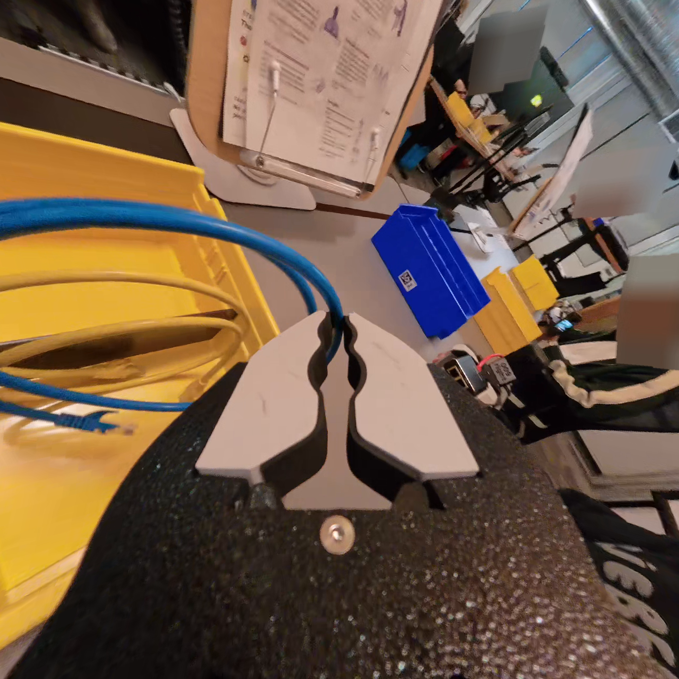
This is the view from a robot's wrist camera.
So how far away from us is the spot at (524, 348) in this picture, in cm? around 46.2cm
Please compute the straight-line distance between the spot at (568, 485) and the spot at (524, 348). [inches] around 132.6in
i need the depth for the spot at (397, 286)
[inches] around 25.8in
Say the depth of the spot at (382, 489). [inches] around 2.9in
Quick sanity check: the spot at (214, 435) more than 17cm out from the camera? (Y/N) N
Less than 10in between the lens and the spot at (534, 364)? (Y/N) N
